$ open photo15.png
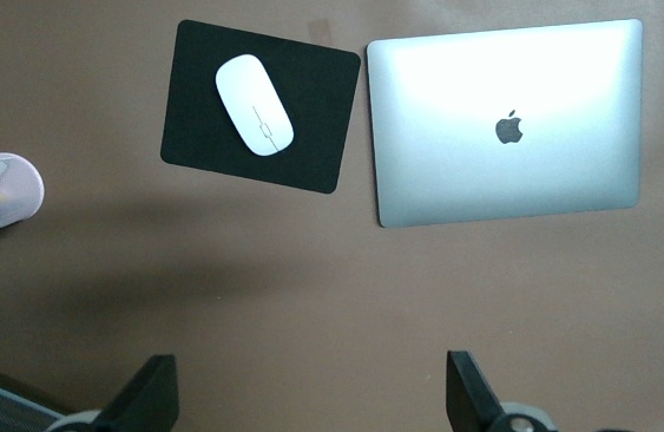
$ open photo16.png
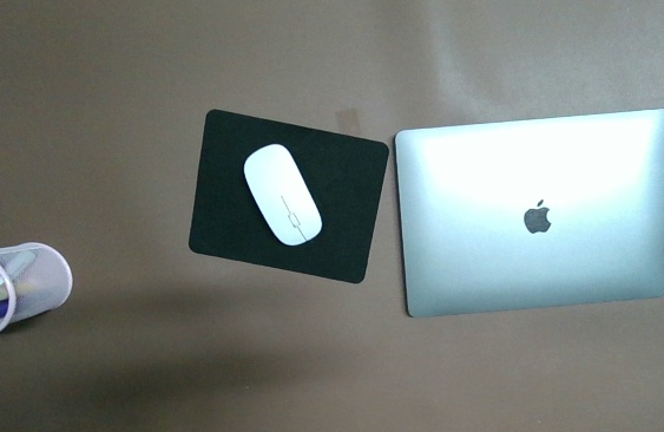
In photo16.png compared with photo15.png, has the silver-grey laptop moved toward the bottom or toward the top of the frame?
toward the bottom

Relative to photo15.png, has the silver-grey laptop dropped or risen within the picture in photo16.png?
dropped

